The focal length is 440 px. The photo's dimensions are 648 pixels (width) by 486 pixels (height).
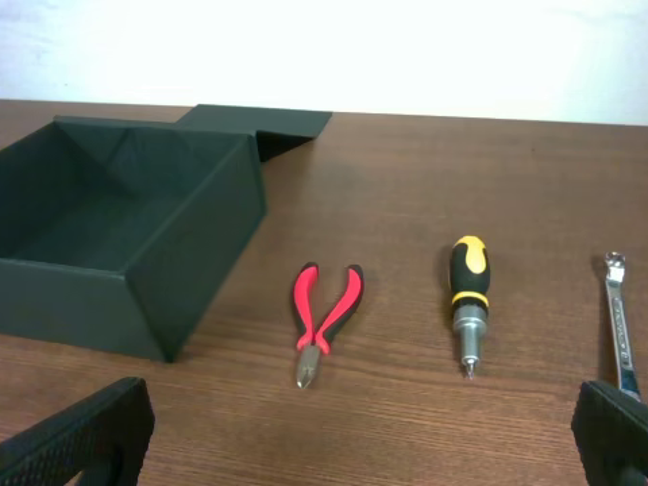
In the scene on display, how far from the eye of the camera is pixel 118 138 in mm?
421

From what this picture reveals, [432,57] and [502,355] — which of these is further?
[432,57]

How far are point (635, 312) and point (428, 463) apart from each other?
195 millimetres

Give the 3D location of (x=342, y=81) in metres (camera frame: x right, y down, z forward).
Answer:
(0.026, -0.218, 0.590)

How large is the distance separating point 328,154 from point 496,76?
0.24m

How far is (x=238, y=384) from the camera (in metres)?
0.28

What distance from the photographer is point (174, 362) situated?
0.988 feet

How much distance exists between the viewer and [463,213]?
406 mm

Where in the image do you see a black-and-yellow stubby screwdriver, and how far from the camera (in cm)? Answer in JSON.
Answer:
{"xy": [469, 300], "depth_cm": 29.0}

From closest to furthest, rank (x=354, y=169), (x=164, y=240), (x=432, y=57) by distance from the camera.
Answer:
(x=164, y=240), (x=354, y=169), (x=432, y=57)

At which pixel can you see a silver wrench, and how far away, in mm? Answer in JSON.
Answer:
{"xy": [623, 324], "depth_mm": 287}

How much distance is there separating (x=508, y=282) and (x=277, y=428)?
202 millimetres

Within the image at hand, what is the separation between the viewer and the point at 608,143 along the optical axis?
1.625 feet

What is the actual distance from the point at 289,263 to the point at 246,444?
153mm

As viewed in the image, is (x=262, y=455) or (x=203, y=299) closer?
(x=262, y=455)

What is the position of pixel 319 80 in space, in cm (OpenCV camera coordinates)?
(-0.5, -22.1, 59.7)

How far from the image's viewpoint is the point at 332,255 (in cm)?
37.4

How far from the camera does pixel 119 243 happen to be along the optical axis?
406mm

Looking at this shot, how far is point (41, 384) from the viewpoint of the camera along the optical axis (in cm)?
29.7
